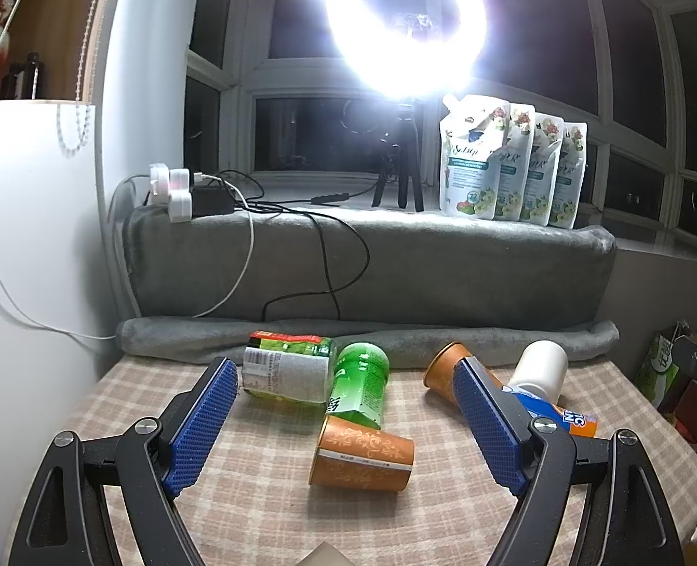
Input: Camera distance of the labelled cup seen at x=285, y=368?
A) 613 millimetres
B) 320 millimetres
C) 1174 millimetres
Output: B
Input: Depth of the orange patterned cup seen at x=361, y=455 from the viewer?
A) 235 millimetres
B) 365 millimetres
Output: A
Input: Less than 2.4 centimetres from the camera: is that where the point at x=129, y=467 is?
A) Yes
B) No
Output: B
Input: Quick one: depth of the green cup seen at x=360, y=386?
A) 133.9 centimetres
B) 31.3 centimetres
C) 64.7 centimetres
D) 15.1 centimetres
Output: B
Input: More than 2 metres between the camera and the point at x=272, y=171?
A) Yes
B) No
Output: B
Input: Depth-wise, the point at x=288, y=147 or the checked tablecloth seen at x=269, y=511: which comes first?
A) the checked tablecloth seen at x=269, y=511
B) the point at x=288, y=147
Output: A
